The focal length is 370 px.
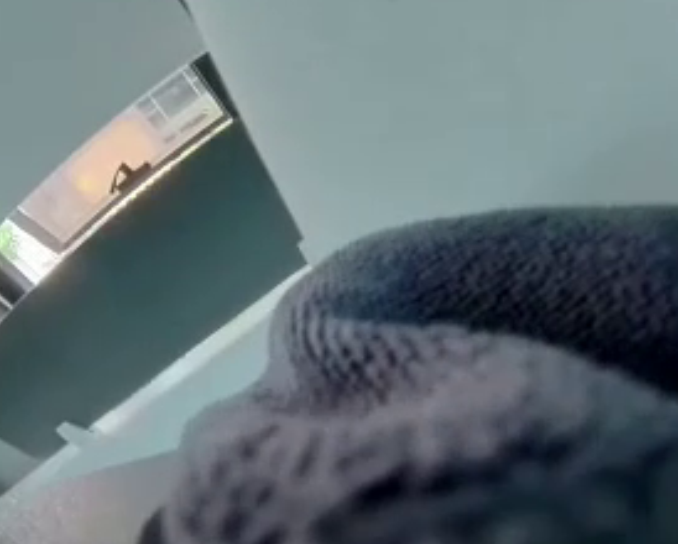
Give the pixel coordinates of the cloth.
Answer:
(513, 522)

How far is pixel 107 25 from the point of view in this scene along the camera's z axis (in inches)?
21.81

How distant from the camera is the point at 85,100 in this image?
23.91 inches

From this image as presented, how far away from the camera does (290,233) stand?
0.57 meters

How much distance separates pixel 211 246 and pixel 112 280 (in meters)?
0.16

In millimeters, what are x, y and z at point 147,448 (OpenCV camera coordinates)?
(-319, 293, 571)

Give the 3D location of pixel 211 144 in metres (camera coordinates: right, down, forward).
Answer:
(-0.175, -0.169, 0.480)

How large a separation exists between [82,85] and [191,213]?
1.282 ft

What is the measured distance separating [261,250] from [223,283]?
77 mm

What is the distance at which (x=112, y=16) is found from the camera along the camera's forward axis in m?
0.55

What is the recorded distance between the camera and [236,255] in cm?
56.2

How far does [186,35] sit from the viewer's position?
0.61 m

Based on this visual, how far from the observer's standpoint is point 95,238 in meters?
0.49

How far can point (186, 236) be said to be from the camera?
52.6 centimetres

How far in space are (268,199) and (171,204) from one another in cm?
13.6
